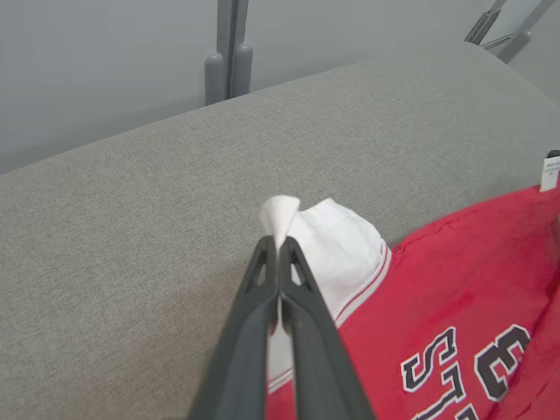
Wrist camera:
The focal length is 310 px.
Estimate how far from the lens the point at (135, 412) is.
19.5 cm
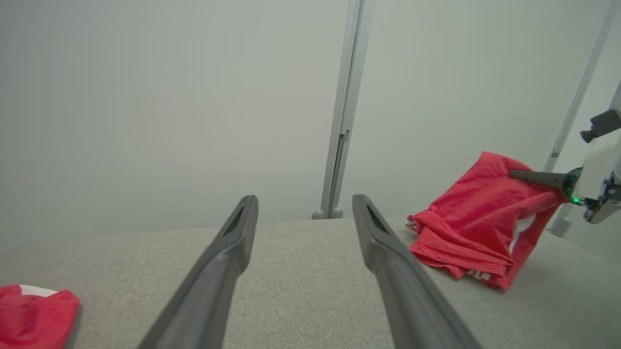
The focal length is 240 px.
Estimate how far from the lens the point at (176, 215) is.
63.9 cm
